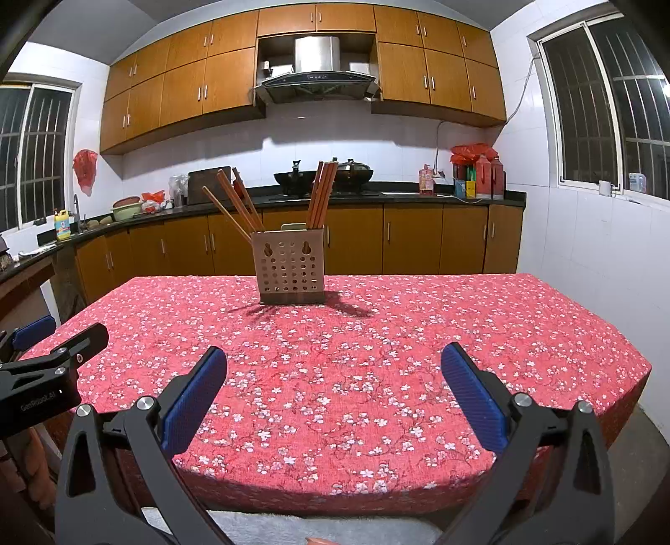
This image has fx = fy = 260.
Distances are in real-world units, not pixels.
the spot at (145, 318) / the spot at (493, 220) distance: 1.98 metres
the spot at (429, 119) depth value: 1.86 metres
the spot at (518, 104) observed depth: 1.31 metres
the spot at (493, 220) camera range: 1.59 metres
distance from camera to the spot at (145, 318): 0.41 metres
